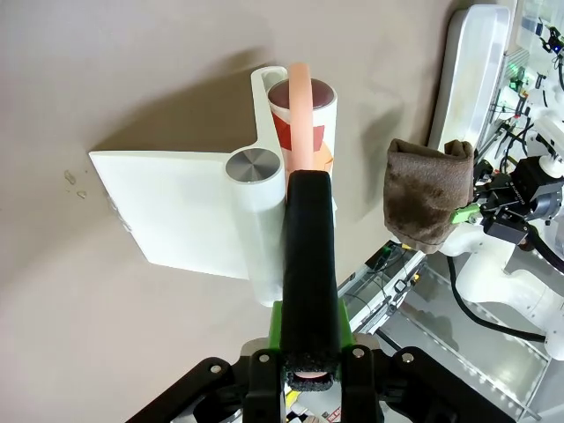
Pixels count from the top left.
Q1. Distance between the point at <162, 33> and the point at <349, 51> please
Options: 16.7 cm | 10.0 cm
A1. 16.7 cm

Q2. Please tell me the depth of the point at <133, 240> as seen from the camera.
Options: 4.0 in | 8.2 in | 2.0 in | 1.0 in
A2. 8.2 in

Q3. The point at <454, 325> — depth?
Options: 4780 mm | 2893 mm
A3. 2893 mm

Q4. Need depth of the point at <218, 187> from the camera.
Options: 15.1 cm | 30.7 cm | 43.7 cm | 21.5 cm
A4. 15.1 cm

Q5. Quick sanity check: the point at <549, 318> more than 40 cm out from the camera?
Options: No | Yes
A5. Yes

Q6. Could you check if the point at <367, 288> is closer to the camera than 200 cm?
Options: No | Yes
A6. Yes

